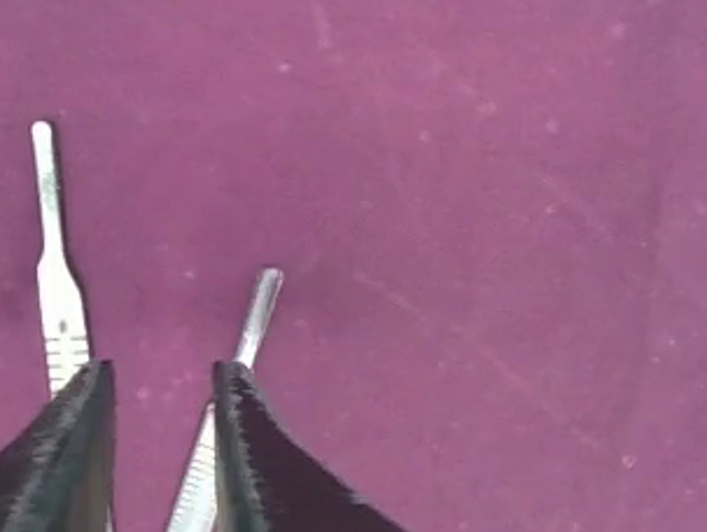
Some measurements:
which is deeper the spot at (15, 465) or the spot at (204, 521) the spot at (204, 521)
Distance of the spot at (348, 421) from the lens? 20.0 cm
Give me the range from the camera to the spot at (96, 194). 18.3 cm
